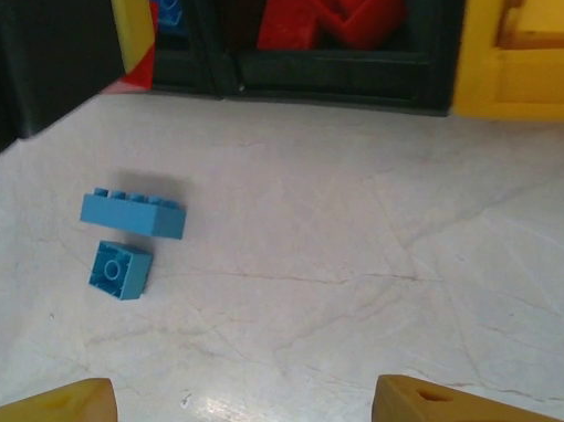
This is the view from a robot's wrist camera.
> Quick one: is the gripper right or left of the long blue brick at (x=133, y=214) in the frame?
right
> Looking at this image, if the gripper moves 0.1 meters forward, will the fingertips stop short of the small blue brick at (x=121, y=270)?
yes
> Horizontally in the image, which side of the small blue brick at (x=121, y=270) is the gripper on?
right
